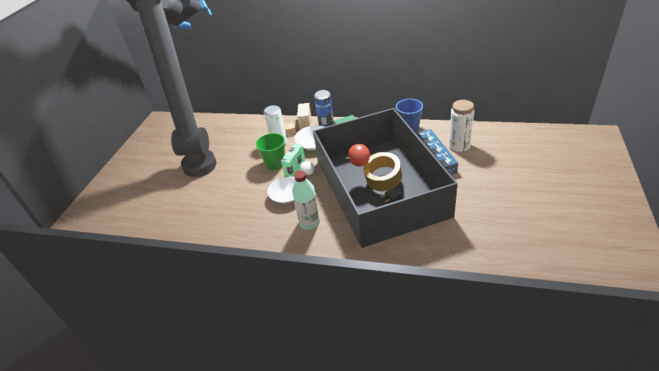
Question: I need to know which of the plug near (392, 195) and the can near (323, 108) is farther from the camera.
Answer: the can

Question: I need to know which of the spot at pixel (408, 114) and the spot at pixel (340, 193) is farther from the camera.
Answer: the spot at pixel (408, 114)

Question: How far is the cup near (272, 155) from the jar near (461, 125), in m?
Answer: 0.56 m

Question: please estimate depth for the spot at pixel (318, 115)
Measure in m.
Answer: 1.53 m

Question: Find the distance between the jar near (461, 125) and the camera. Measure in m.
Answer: 1.34 m

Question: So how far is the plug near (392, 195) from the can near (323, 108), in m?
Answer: 0.41 m

